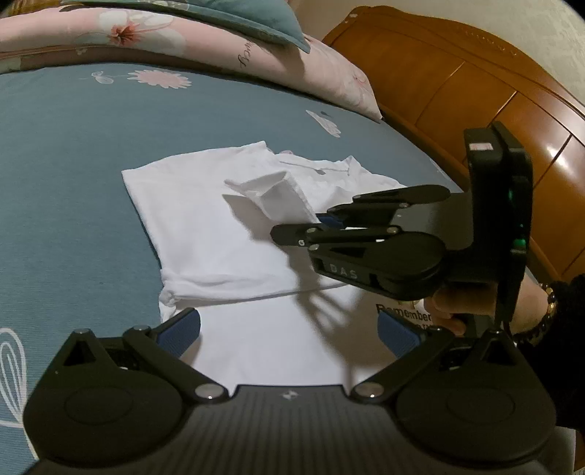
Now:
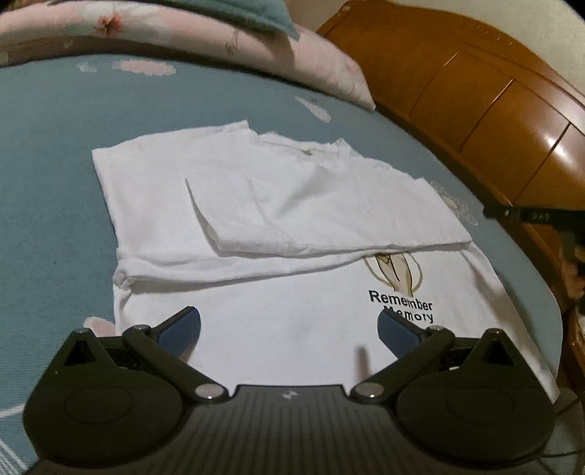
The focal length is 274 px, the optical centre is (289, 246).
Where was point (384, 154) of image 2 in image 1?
[390, 168]
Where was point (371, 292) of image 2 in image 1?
[378, 306]
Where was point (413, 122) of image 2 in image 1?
[419, 132]
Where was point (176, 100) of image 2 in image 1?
[195, 117]
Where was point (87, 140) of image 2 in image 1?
[117, 160]
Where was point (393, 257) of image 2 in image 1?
hidden
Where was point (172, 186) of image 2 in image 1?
[203, 210]
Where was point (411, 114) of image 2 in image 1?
[417, 125]
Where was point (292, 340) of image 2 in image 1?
[314, 347]
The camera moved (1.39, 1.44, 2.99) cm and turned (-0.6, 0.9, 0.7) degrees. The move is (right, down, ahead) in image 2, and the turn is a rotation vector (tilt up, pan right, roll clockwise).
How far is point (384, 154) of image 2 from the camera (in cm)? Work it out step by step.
Match in image 1: (390, 168)
Lens distortion: too large to triangulate
Depth ≈ 53.6 cm
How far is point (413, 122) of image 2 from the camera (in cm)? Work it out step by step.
Match in image 1: (419, 132)
Lens distortion: too large to triangulate
Depth ≈ 88.4 cm
